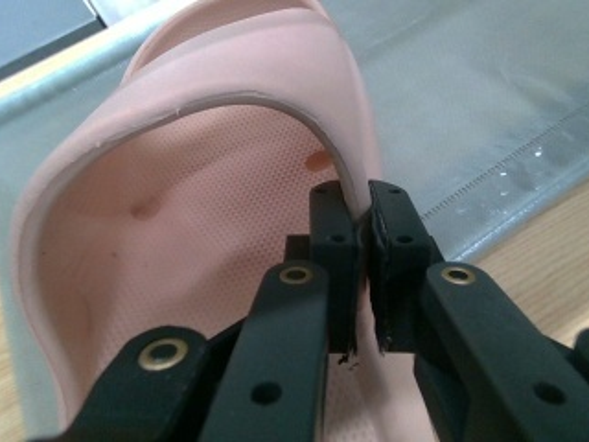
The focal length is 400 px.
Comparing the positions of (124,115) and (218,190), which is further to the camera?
(218,190)

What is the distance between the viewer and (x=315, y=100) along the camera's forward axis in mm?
94

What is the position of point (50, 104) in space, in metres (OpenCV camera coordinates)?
(-0.160, -0.077, 0.277)

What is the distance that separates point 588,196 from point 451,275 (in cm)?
13.8

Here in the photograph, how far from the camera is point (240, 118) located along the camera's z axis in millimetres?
178

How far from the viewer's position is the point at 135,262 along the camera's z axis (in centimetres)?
16.3

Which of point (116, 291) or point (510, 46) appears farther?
point (510, 46)

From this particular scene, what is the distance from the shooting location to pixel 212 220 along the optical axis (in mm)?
175

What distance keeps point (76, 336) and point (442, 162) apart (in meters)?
0.166

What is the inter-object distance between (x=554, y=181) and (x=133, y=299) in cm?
18.6

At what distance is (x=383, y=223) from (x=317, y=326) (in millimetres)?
36

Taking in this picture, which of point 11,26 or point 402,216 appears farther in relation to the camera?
point 11,26

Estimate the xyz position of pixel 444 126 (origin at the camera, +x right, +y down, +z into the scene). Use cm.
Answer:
(7.8, -4.9, 20.1)

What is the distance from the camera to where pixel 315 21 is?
161 millimetres

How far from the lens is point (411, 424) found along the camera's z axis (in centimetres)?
12.3

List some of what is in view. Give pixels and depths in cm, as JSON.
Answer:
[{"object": "pink slipper", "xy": [188, 194], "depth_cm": 17.7}]

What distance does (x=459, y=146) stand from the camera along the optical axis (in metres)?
0.193

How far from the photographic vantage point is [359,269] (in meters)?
0.086
